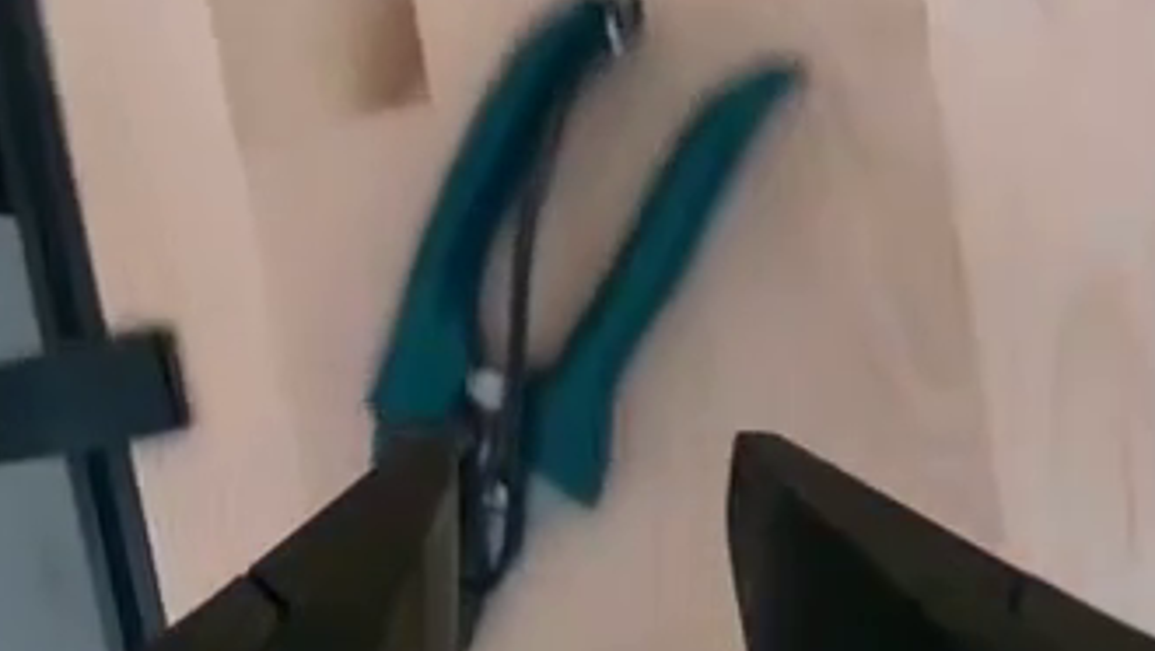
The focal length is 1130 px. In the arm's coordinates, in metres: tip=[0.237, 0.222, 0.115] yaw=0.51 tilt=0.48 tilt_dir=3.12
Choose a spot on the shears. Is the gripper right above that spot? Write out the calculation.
Shears: at (652, 260)
Spot straight below the gripper: (783, 318)
Offset right in the image ≈ -0.021 m
Offset up in the image ≈ 0.012 m
Image right, in the arm's axes = (cos(yaw), sin(yaw)) = (cos(0.51), sin(0.51)) = (0.873, 0.488)
Image up, in the arm's axes = (-sin(yaw), cos(yaw)) = (-0.488, 0.873)
Move = offset right · image right + offset up · image up = -0.021 · (0.873, 0.488) + 0.012 · (-0.488, 0.873) = (-0.024, 0.000) m
New position = tip + move = (0.237, 0.222) + (-0.024, 0.000) = (0.213, 0.222) m
Distance to move = √((-0.024)² + 0.000²) = 0.024 m
Lined up (within 0.02 m)? 0.024 ≥ 0.02, so no
